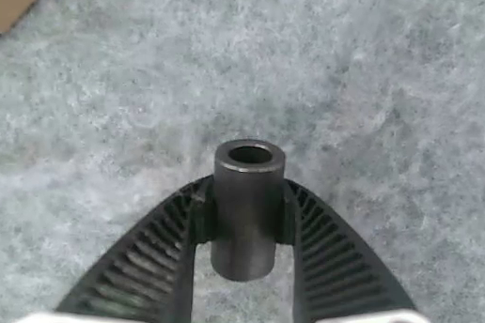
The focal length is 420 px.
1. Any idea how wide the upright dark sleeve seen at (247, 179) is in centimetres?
1.8 centimetres
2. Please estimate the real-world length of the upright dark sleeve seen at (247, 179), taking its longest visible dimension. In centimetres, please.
4.1 centimetres
